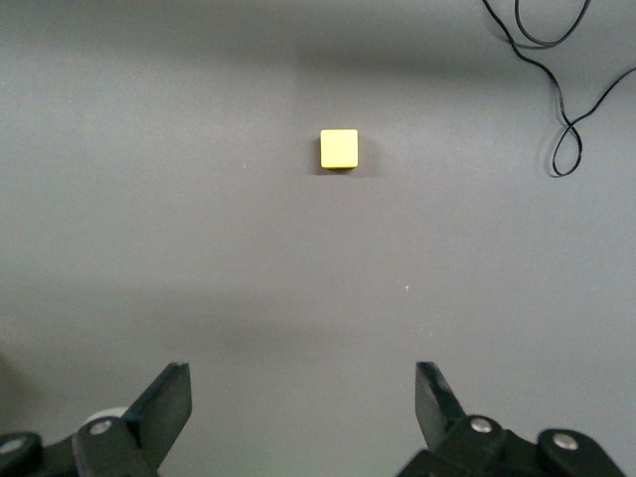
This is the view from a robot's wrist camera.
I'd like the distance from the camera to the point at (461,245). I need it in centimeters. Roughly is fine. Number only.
58
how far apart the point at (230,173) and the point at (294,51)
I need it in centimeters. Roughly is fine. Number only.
20
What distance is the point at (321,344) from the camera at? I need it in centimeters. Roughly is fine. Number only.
61
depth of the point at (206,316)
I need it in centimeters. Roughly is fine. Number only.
62
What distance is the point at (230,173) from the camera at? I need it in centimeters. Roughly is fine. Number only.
58
